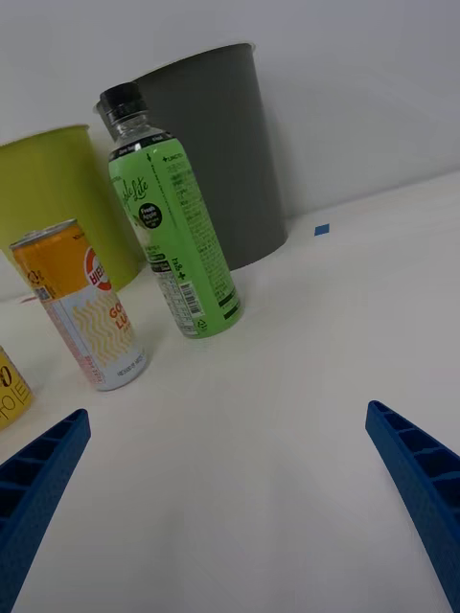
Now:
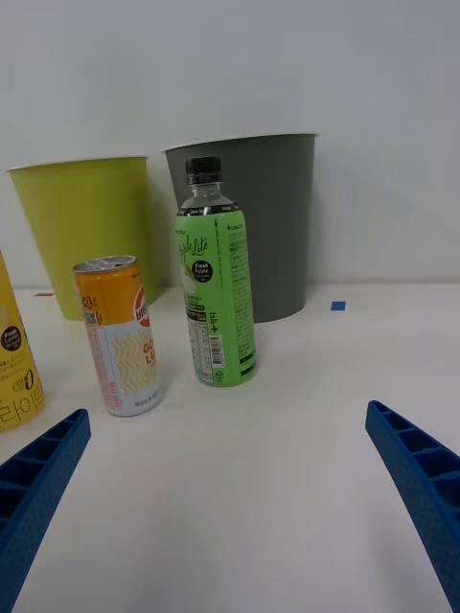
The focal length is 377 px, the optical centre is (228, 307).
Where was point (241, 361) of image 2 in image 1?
[220, 304]
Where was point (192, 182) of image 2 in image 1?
[113, 119]
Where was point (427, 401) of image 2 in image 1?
[427, 295]
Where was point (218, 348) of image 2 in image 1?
[191, 295]
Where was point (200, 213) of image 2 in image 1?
[130, 150]
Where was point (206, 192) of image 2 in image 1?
[132, 127]
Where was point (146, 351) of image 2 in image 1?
[113, 315]
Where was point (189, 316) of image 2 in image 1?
[154, 270]
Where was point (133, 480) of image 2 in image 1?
[124, 448]
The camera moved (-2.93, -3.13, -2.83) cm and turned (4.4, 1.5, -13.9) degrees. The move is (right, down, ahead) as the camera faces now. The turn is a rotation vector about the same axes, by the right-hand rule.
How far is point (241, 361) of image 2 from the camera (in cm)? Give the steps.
Match in image 1: (220, 304)
Lens distortion: small
With the camera's turn undone = (220, 304) rotated by (-4.4, -1.5, 13.9) degrees = (208, 330)
Shift in x = 208 - 241 = -33 px
Pixels from centre = 208 - 228 = -20 px
Depth = (focal length × move right - pixels from centre × move ahead) / shift = (377 × (-2.93) - (-20) × (-2.83)) / (-33) = (-1104.61 - 56.6) / (-33) = -1161.21 / (-33) = 35.2 cm
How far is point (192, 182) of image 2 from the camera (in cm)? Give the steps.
Match in image 1: (113, 119)
Lens distortion: small
With the camera's turn undone = (113, 119) rotated by (-4.4, -1.5, 13.9) degrees = (150, 130)
Shift in y = 130 - 182 = -52 px
Pixels from centre = 130 - 307 = -177 px
Depth = (focal length × move down - pixels from centre × move ahead) / shift = (377 × (-3.13) - (-177) × (-2.83)) / (-52) = (-1180.01 - 500.91) / (-52) = -1680.92 / (-52) = 32.3 cm
